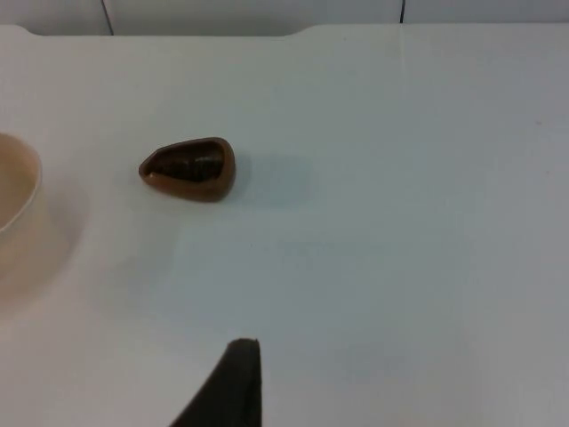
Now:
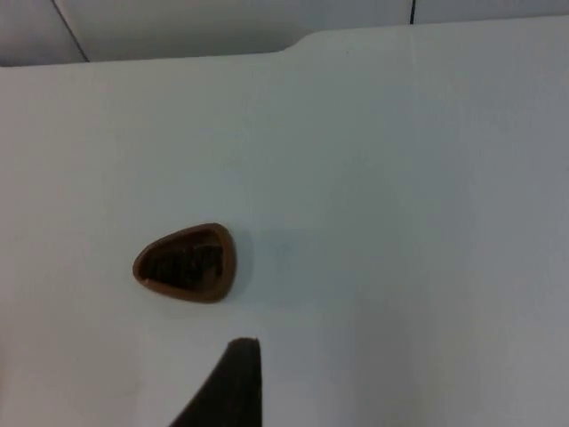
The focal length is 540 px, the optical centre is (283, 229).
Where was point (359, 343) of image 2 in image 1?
[347, 236]
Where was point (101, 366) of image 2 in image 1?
[98, 246]
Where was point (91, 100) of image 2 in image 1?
[115, 61]
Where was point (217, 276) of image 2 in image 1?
[217, 179]
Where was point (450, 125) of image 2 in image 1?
[434, 87]
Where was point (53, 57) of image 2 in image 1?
[86, 36]
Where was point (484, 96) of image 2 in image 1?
[464, 69]
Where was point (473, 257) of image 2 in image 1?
[454, 176]
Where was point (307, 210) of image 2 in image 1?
[303, 140]
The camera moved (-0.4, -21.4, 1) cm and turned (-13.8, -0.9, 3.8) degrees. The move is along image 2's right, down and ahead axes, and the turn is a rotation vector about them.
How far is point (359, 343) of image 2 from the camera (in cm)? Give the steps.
Match in image 1: (347, 236)
Lens distortion: small
With the camera's turn undone = (347, 236) rotated by (13.8, 0.9, -3.8) degrees = (353, 99)
Disparity in y = 99 - 343 = -244 px
Pixels from centre = 99 - 229 = -130 px
Depth = (focal length * move down - pixels from centre * move ahead) / disparity = (540 * (-21.4) - (-130) * 1) / (-244) = (-11556 - (-130)) / (-244) = -11426 / (-244) = 46.8 cm
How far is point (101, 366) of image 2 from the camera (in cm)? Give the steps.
Match in image 1: (98, 246)
Lens distortion: small
With the camera's turn undone = (98, 246) rotated by (13.8, 0.9, -3.8) degrees = (101, 127)
Disparity in y = 127 - 366 = -239 px
Pixels from centre = 127 - 229 = -102 px
Depth = (focal length * move down - pixels from centre * move ahead) / disparity = (540 * (-21.4) - (-102) * 1) / (-239) = (-11556 - (-102)) / (-239) = -11454 / (-239) = 47.9 cm
